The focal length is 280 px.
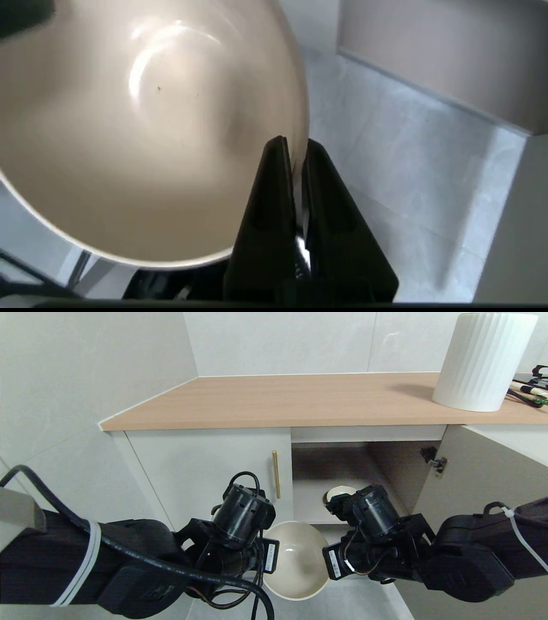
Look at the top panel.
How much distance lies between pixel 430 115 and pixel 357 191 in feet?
0.75

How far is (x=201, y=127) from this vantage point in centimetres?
17.8

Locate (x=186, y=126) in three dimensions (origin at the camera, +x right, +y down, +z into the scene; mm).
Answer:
(-56, -16, 180)

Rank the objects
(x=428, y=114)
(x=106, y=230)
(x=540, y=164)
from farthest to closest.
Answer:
(x=428, y=114), (x=540, y=164), (x=106, y=230)

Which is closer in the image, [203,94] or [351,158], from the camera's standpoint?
[203,94]

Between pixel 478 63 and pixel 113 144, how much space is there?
56.4 cm

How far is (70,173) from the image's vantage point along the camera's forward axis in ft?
0.51

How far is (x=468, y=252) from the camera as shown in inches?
23.02

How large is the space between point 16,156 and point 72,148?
2.5 cm

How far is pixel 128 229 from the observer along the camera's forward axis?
5.90 inches

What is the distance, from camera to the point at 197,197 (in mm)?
164

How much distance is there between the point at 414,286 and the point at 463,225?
17.1 centimetres

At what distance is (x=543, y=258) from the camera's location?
359mm

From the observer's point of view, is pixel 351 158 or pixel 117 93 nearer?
pixel 117 93

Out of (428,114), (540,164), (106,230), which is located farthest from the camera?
(428,114)

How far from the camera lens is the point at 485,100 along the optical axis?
477 mm

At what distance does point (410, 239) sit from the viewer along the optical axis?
610 millimetres

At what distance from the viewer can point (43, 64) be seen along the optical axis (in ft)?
0.52

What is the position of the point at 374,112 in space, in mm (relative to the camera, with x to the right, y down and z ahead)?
(231, -93, 633)

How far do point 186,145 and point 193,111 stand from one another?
0.02 metres

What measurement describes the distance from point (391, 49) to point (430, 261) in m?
0.45

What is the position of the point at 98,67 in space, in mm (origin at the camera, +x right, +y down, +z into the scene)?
(-109, -53, 173)

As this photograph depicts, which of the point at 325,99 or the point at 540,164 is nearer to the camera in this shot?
the point at 540,164
